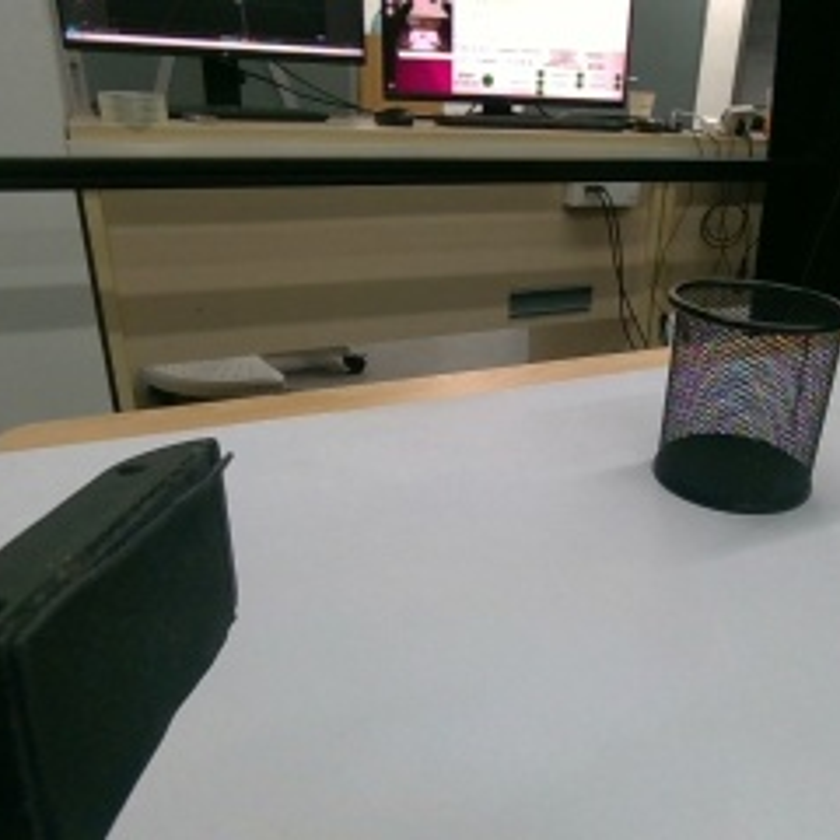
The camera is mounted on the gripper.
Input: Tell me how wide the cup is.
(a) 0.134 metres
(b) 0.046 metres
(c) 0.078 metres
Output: c
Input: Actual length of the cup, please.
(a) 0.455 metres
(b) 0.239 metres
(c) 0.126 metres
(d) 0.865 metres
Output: c
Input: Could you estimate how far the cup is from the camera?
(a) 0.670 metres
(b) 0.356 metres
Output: b
